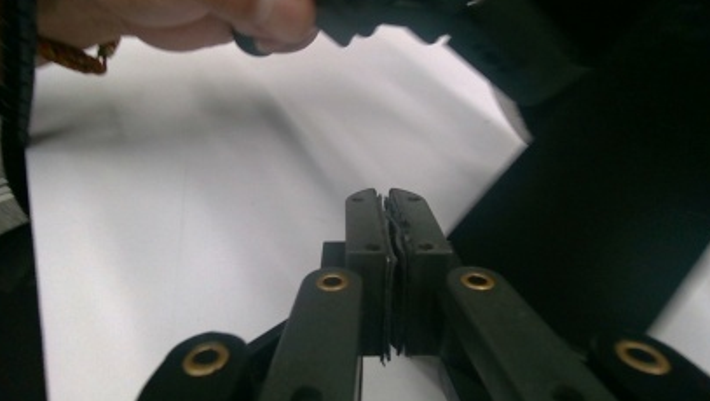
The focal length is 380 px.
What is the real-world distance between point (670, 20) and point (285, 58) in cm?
21.5

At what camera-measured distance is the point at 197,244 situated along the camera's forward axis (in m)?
0.166

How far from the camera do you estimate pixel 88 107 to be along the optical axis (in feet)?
0.737

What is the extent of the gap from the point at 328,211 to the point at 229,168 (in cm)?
5.9

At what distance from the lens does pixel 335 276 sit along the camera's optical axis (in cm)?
7.1

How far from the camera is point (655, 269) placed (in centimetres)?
10.1

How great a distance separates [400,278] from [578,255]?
2.29 inches

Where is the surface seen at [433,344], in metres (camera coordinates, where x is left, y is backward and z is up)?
(-0.016, -0.079, -0.030)

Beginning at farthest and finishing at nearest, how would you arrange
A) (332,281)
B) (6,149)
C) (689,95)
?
(6,149) → (689,95) → (332,281)

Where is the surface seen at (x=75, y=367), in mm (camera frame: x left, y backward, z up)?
(100, -134, -60)

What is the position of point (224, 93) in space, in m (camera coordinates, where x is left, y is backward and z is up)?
(0.082, -0.235, 0.067)

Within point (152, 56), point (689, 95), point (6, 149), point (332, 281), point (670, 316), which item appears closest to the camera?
point (332, 281)

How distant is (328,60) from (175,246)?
6.40 inches

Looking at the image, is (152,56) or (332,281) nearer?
(332,281)

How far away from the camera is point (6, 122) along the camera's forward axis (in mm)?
199

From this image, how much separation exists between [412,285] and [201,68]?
0.765 ft

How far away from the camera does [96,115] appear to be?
220 millimetres

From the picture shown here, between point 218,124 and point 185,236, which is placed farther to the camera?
point 218,124

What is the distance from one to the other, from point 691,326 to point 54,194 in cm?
28.3

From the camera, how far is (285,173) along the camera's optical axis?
0.635ft

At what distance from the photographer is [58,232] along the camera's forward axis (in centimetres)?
16.9

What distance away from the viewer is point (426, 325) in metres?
0.079

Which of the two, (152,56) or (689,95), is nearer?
(689,95)
